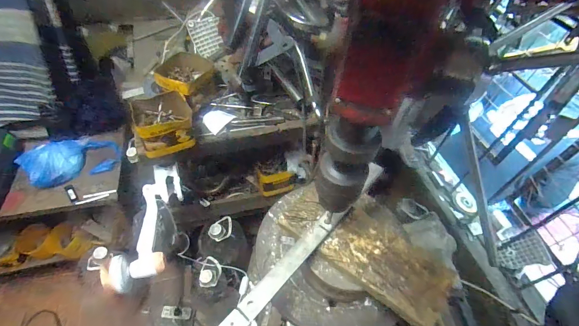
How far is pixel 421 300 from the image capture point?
39.7cm

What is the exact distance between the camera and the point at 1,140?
104.4cm

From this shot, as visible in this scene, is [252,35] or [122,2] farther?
[122,2]

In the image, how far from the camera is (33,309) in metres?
1.149

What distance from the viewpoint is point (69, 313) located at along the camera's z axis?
113.7 centimetres

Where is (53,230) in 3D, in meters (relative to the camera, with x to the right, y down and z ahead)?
(-0.876, 0.249, 1.132)

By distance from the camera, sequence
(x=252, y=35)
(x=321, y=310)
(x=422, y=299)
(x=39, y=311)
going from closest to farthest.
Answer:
(x=422, y=299) → (x=321, y=310) → (x=252, y=35) → (x=39, y=311)

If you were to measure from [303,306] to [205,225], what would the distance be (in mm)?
753

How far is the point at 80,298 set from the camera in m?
1.142

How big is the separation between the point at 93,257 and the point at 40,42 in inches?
28.86

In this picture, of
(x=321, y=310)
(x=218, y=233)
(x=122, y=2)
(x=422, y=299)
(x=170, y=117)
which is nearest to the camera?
(x=422, y=299)

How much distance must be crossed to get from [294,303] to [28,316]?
1263 mm

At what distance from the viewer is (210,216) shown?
112.9cm

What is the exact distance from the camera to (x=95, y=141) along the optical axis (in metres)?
1.111

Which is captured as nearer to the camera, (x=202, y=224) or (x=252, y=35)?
(x=252, y=35)

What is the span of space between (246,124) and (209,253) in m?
0.560

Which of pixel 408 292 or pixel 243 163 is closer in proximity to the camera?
pixel 408 292

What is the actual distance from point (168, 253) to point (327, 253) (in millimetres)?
994

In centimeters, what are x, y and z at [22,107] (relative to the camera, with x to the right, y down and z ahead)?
(-103.4, -21.5, 117.0)

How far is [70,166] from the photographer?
1.018 m

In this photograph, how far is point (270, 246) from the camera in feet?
1.642

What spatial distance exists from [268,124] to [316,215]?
420 millimetres

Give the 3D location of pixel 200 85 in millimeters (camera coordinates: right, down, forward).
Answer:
(-224, -194, 778)
